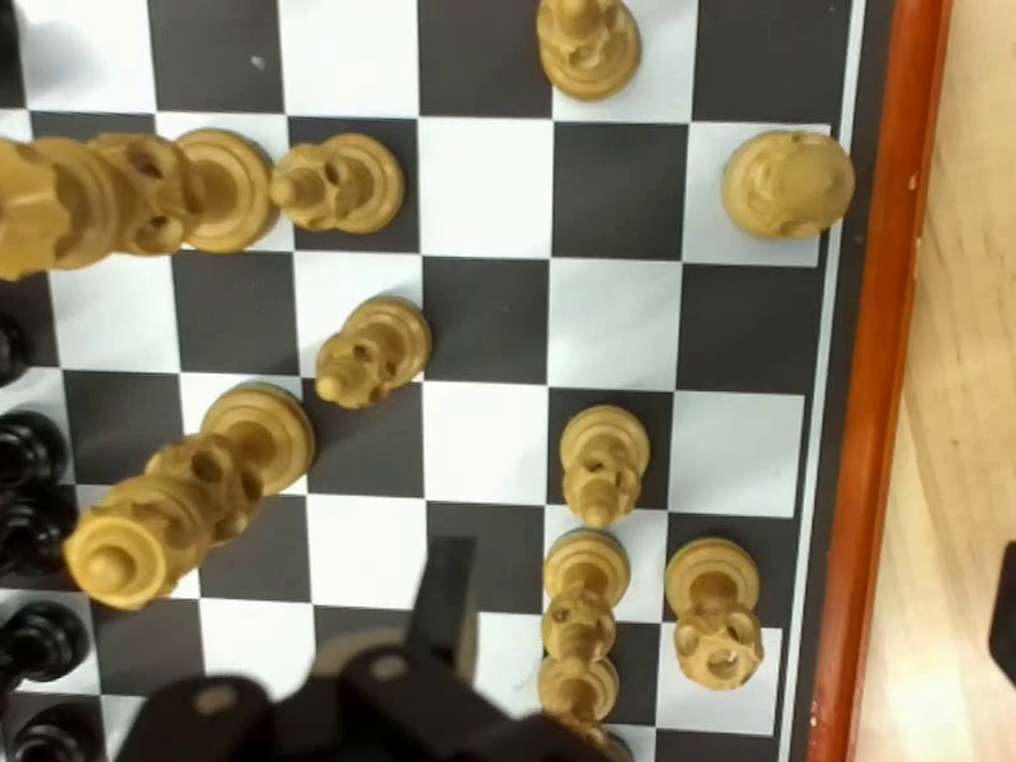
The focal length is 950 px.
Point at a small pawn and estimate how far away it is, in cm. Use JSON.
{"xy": [372, 357], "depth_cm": 24.9}
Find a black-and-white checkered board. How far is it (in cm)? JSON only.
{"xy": [584, 275], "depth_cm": 28.5}
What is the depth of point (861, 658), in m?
0.321
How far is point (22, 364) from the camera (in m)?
0.306
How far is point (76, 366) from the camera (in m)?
0.306
